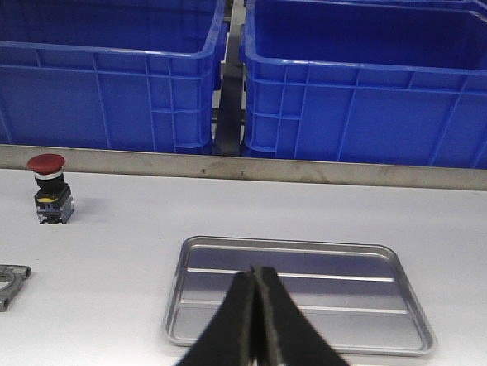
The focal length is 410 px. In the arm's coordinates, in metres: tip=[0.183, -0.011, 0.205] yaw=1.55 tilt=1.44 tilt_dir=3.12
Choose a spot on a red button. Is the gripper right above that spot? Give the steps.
Red button: at (51, 188)
Going straight down, the gripper lands: below the picture
Offset right in the picture ~ -0.224 m
Offset up in the picture ~ 0.318 m
Picture right, in the arm's axes = (cos(yaw), sin(yaw)) = (cos(1.55), sin(1.55)) = (0.021, 1.000)
Picture up, in the arm's axes = (-sin(yaw), cos(yaw)) = (-1.000, 0.021)
Move = offset right * picture right + offset up * picture up = -0.224 * (0.021, 1.000) + 0.318 * (-1.000, 0.021) = (-0.323, -0.217) m
New position = tip + move = (0.183, -0.011) + (-0.323, -0.217) = (-0.140, -0.228) m
Length of the move = sqrt((-0.323)**2 + (-0.217)**2) = 0.389 m
Lined up (within 0.02 m)? 0.389 >= 0.02, so no
